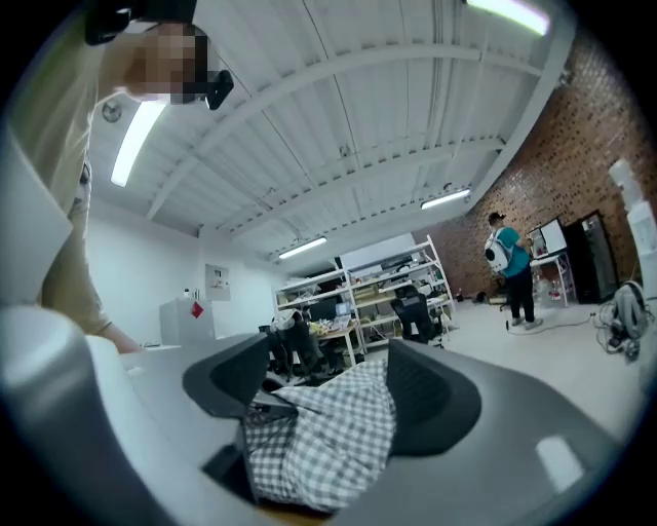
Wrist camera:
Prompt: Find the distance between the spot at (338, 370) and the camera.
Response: About 6 feet.

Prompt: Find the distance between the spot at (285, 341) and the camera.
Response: About 5 feet.

